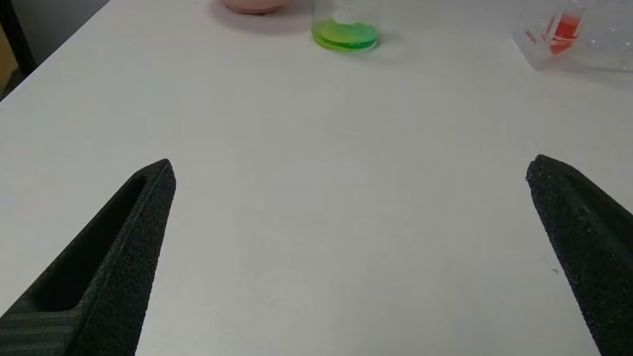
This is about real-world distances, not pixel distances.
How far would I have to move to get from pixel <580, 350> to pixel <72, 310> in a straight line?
24.8cm
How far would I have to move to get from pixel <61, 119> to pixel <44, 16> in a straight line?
49.8cm
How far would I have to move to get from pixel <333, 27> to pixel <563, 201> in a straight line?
40.2cm
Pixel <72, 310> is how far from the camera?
7.3cm
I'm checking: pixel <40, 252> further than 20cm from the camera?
yes
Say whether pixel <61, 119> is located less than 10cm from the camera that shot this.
no
